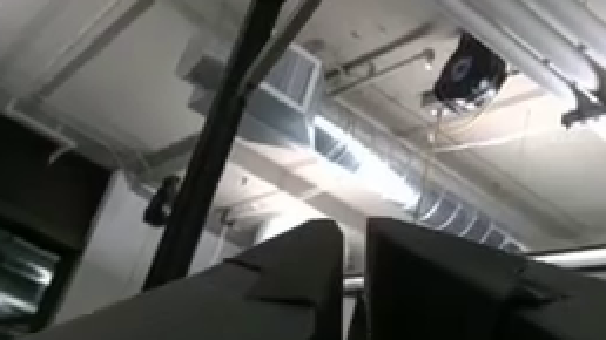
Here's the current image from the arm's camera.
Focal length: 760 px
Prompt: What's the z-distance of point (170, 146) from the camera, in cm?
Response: Around 485.3 cm

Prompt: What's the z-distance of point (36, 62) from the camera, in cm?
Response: Around 435.2 cm

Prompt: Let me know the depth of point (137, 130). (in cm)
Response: Around 477.3 cm

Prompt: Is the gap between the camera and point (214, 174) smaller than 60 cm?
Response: No

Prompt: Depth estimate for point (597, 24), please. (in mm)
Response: Around 2360 mm

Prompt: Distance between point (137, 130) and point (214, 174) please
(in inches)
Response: Around 156.5 in

